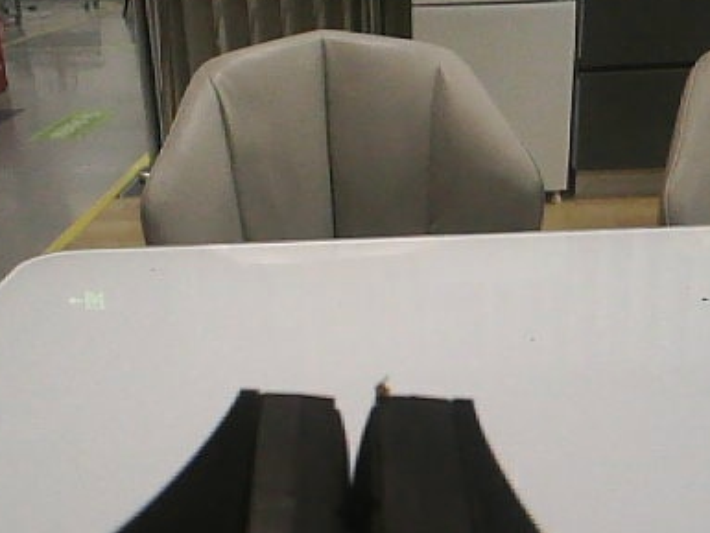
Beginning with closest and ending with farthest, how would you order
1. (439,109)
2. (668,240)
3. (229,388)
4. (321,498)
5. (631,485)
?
(321,498) < (631,485) < (229,388) < (668,240) < (439,109)

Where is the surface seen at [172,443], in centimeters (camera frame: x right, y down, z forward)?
(-11.6, 11.2, 57.5)

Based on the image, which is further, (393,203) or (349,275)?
(393,203)

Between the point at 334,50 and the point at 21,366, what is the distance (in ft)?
2.134

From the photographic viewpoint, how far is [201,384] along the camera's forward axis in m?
0.647

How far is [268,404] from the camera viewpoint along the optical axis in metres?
0.111

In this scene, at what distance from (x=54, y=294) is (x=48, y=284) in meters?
0.029

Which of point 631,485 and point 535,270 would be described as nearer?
point 631,485

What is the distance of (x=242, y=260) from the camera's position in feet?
2.884

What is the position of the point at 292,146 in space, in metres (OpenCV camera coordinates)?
(-0.081, -0.154, 1.160)

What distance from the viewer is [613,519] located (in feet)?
1.597

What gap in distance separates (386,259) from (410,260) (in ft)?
0.079

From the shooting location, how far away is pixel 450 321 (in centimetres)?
72.8

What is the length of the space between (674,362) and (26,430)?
17.62 inches

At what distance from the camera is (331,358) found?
0.675 meters

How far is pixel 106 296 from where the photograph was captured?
2.647 ft

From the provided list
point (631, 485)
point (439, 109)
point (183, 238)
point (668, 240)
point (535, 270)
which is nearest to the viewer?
point (631, 485)

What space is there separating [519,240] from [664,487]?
0.417 metres

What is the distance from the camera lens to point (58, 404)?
0.629 metres

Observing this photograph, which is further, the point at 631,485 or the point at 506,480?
the point at 631,485

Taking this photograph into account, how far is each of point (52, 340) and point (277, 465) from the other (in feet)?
2.193

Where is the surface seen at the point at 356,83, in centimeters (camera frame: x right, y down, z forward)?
(0.2, -23.6, 116.6)

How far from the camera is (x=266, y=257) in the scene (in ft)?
2.911
